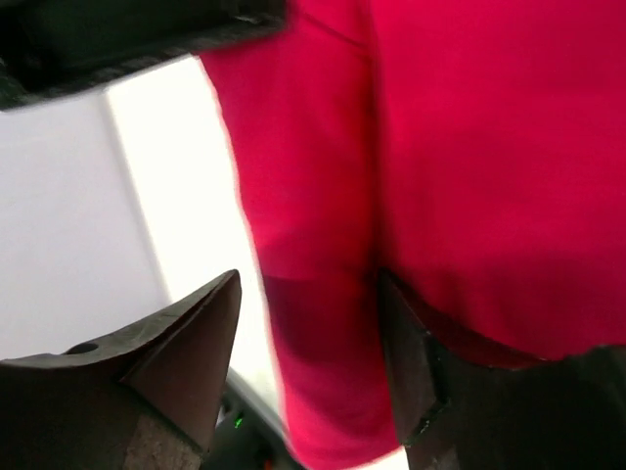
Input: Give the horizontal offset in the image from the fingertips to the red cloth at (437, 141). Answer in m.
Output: 0.038 m to the right.
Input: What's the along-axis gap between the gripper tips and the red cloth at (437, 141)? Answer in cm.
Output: Approximately 0.7 cm.
